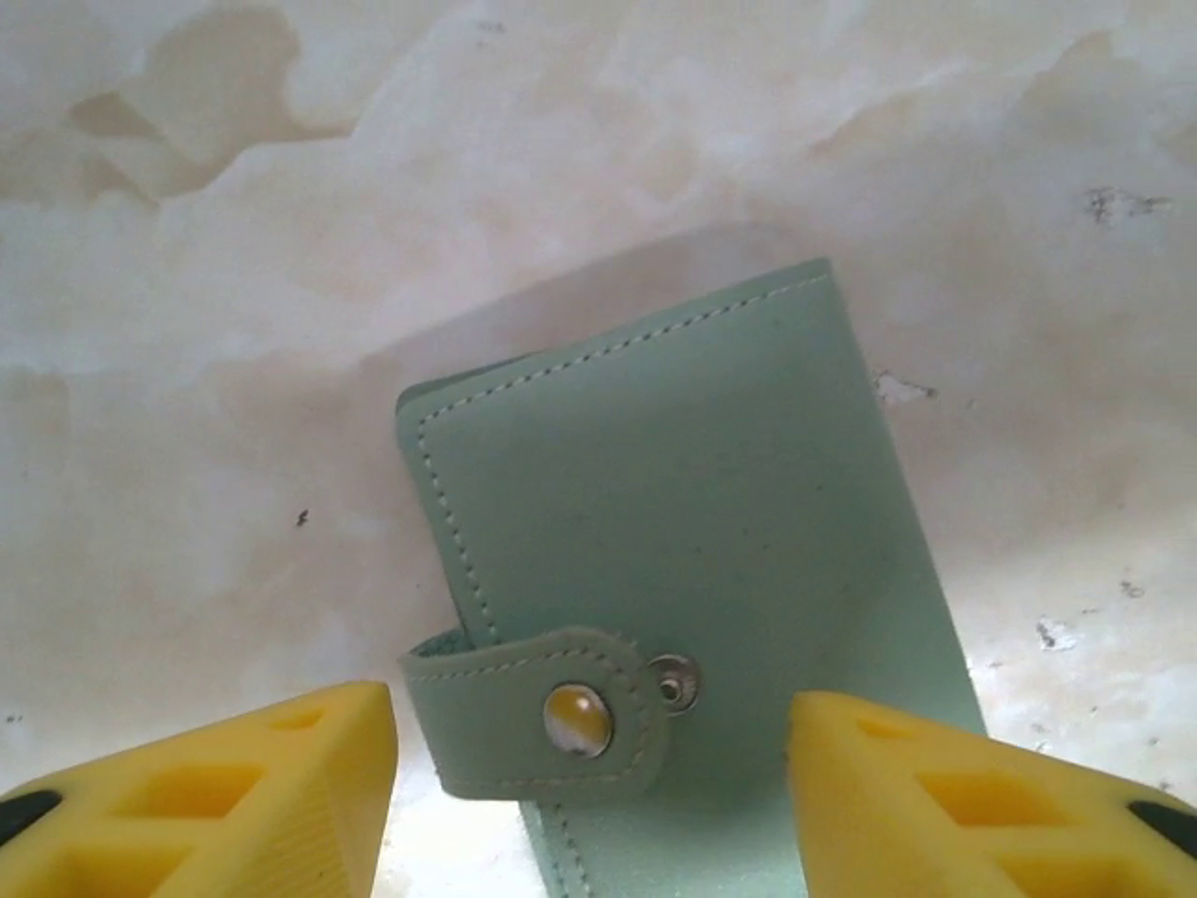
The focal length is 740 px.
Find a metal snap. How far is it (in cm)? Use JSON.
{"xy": [580, 724], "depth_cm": 10.1}
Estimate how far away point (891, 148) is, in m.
0.128
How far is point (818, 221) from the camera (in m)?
0.128
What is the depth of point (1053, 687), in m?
0.134
